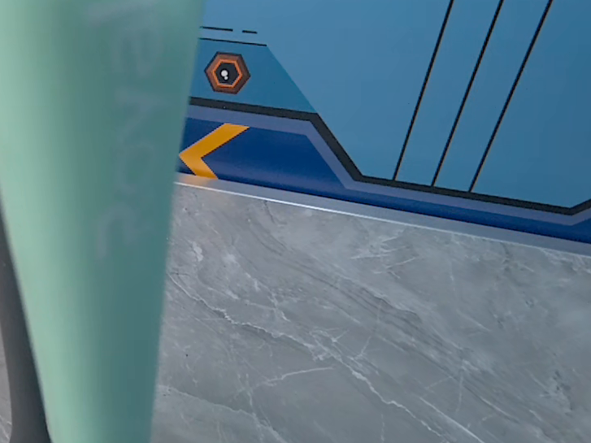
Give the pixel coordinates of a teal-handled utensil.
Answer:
(89,95)

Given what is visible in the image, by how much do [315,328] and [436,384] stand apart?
9.3cm

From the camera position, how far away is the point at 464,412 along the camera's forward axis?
47.0 centimetres

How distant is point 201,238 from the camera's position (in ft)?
1.800

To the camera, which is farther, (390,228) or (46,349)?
(390,228)

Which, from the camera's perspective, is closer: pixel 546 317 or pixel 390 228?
pixel 546 317

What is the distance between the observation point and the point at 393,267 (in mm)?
573

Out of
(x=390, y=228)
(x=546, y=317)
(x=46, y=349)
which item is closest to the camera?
(x=46, y=349)

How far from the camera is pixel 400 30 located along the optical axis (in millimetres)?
563

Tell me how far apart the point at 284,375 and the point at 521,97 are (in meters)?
0.338

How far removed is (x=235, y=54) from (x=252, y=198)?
14.5 cm

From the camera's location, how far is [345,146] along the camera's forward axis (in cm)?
63.4

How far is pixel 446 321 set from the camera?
53.7 centimetres

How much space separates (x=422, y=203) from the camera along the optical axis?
0.673 meters

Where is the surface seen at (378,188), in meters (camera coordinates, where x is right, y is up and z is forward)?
(0.080, 0.036, 0.664)

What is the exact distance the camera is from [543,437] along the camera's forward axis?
47.1cm

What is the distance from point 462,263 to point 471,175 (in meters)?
0.101

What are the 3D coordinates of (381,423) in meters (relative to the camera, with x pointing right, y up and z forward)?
(0.053, -0.135, 0.445)
